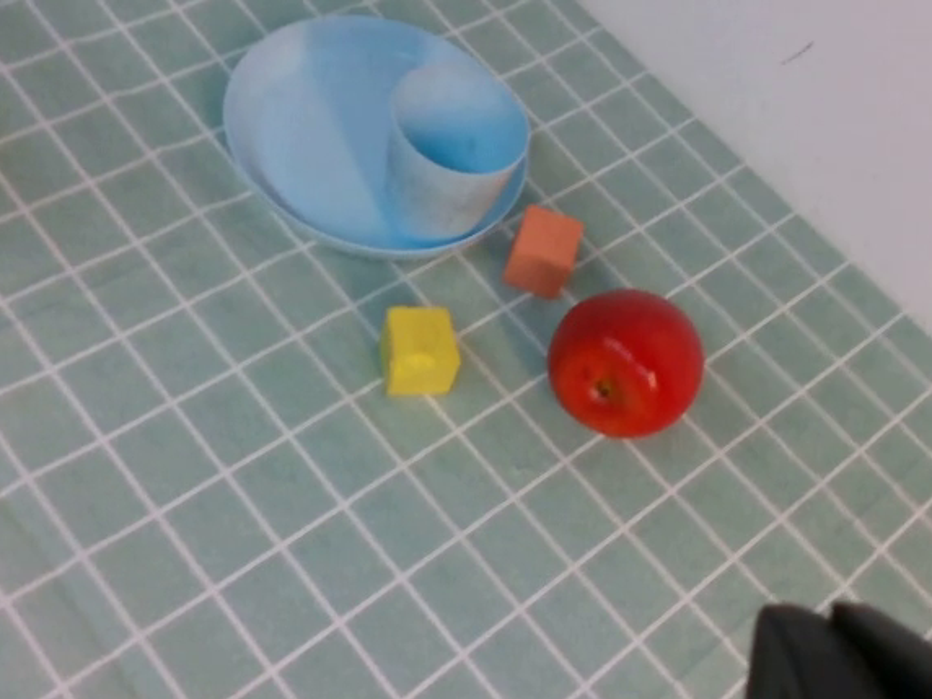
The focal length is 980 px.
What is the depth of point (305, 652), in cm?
46.6
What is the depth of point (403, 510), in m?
0.508
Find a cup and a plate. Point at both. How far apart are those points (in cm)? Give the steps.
Cup: pixel (448, 147), depth: about 58.9 cm
Plate: pixel (302, 116), depth: about 61.7 cm
Difference in the image plane: about 9.4 cm
Depth difference = 61.7 - 58.9 = 2.8 cm
Straight-line distance = sqrt(difference in the image plane^2 + depth difference^2) = sqrt(9.4^2 + 2.8^2) = 9.8 cm
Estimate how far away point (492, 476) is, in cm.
52.8
